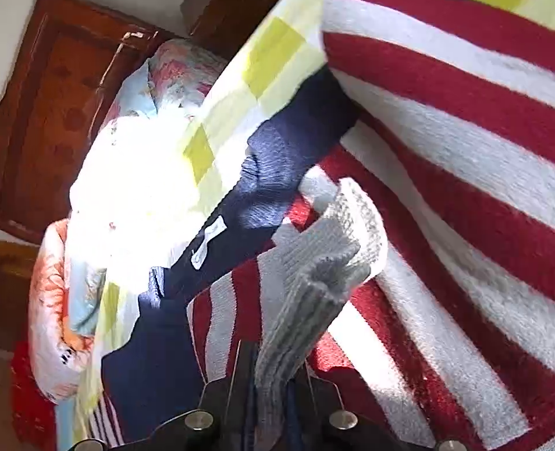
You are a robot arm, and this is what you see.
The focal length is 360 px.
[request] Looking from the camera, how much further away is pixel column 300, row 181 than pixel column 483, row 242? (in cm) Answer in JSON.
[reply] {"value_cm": 8.0}
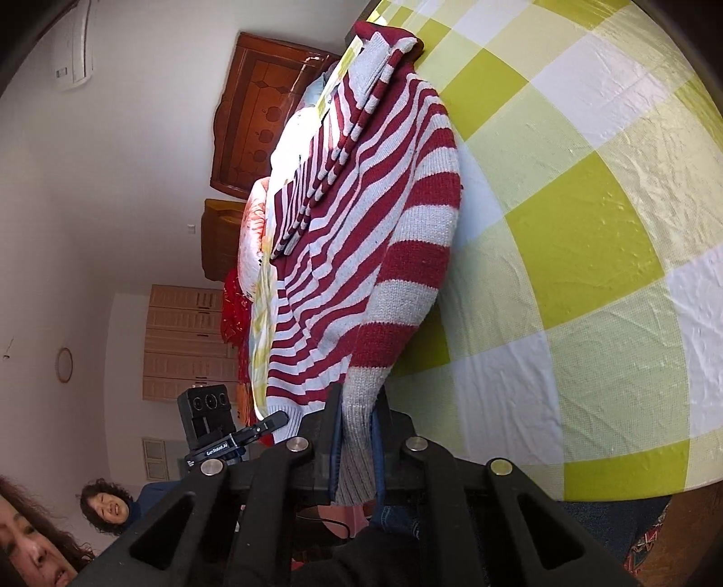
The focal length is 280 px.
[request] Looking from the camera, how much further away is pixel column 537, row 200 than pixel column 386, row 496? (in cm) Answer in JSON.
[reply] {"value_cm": 3.4}
